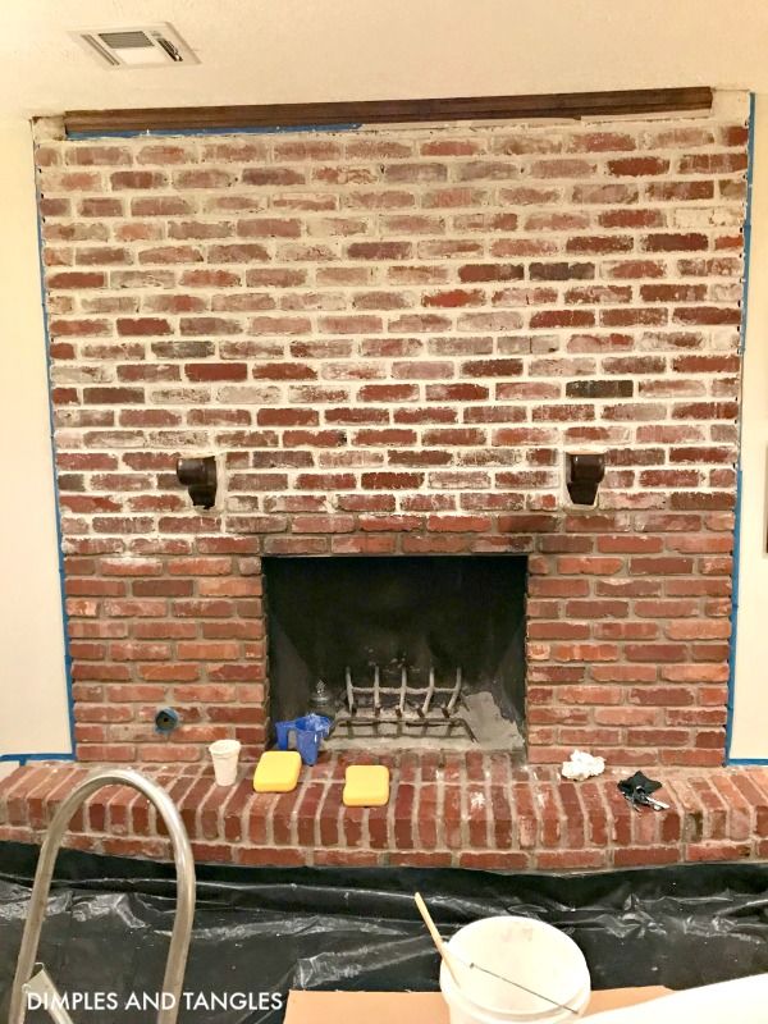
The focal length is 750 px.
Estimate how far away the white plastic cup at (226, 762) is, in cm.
222.1
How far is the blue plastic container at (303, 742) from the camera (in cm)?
234.4
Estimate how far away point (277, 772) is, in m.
2.22
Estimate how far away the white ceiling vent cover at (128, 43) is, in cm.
174.7
